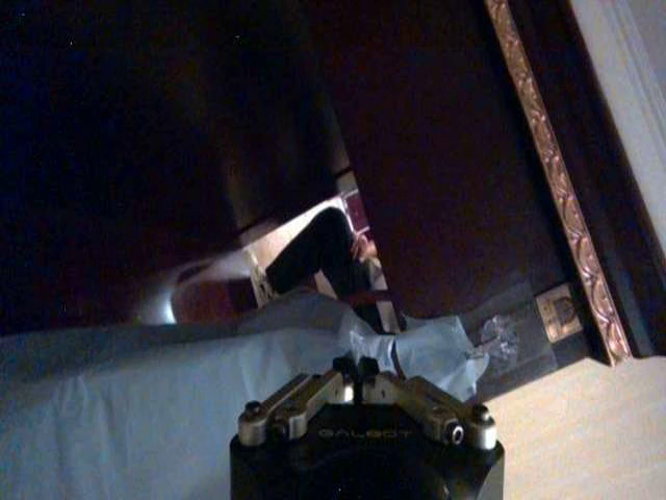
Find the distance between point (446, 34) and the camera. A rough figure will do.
Close to 36 cm.
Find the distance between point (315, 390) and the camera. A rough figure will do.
Close to 15 cm.
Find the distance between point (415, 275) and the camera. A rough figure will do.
Close to 32 cm.
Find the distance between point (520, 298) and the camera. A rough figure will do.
Close to 29 cm.
